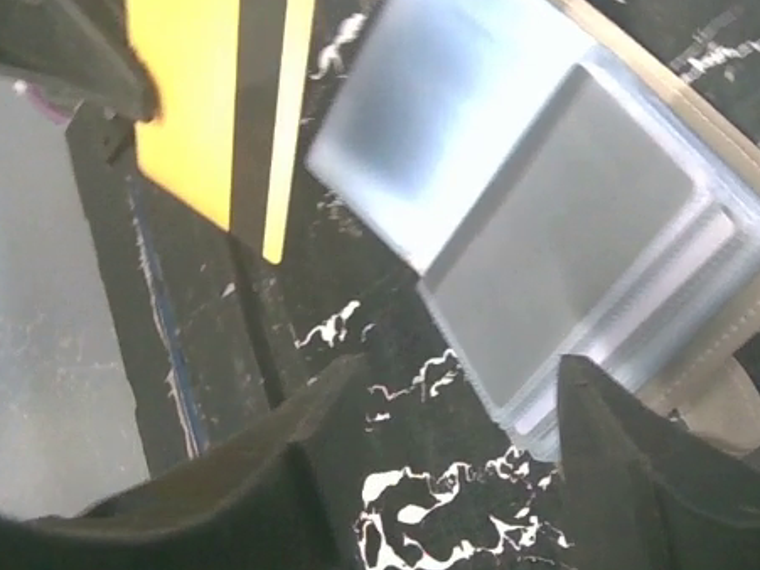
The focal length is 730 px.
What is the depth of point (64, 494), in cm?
47.9
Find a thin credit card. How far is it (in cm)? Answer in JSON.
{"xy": [219, 5], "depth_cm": 15.8}
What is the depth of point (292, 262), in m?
0.309
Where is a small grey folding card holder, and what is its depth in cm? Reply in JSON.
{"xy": [605, 235], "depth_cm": 18.6}
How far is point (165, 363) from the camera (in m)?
0.382
